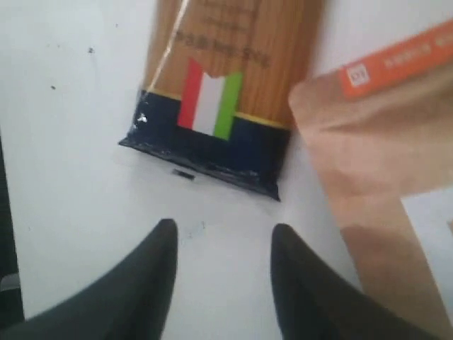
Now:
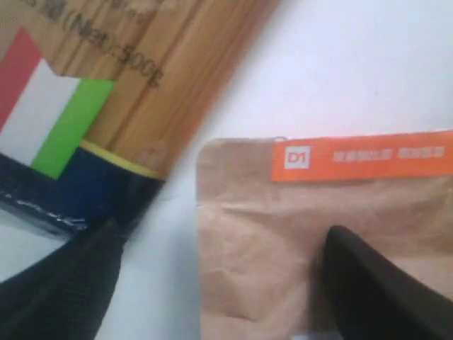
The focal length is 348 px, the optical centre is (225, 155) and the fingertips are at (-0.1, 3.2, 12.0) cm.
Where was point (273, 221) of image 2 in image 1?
[359, 127]
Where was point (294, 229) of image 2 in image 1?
[377, 128]
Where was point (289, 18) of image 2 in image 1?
out of view
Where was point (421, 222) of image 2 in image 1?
out of view
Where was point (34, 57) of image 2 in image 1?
[199, 72]
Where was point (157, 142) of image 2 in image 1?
[278, 103]
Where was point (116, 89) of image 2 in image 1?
[245, 76]
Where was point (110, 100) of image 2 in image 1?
[244, 84]
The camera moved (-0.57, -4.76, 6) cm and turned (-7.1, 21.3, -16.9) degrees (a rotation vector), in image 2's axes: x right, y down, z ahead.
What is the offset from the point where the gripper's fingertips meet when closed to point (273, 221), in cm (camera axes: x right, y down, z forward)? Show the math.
Match in image 1: (359, 127)
Lens distortion: small
Corrected for the turn = (359, 127) rotated by (7.1, -21.3, 16.9) degrees = (234, 106)
Disparity in y = 106 - 221 = -115 px
Pixels from centre = 106 - 155 = -49 px
Depth = (focal length * move down - pixels from centre * move ahead) / disparity = (348 * (-4.76) - (-49) * 6) / (-115) = (-1656.48 - (-294)) / (-115) = -1362.48 / (-115) = 11.8 cm
Right of the camera = (x - centre x) * depth / focal length = (273 - 225) * 11.8 / 348 = 1.6 cm
Down from the camera = (y - centre y) * depth / focal length = (221 - 155) * 11.8 / 348 = 2.2 cm
Offset = (right, down, depth) - fingertips = (1.6, 2.2, 11.8) - (-0.1, 3.2, 12.0) = (1.7, -1.0, -0.2) cm
Is that point where the fingertips would close? yes
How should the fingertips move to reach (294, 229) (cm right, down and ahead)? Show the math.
Match in image 1: (377, 128)
Lens distortion: small
Corrected for the turn = (377, 128) rotated by (7.1, -21.3, 16.9) degrees = (249, 112)
Disparity in y = 112 - 229 = -117 px
Pixels from centre = 112 - 155 = -43 px
Depth = (focal length * move down - pixels from centre * move ahead) / disparity = (348 * (-4.76) - (-43) * 6) / (-117) = (-1656.48 - (-258)) / (-117) = -1398.48 / (-117) = 12.0 cm
Right of the camera = (x - centre x) * depth / focal length = (294 - 225) * 12.0 / 348 = 2.4 cm
Down from the camera = (y - centre y) * depth / focal length = (229 - 155) * 12.0 / 348 = 2.6 cm
Offset = (right, down, depth) - fingertips = (2.4, 2.6, 12.0) - (-0.1, 3.2, 12.0) = (2.5, -0.6, 0.0) cm
Is that point where the fingertips would close? maybe
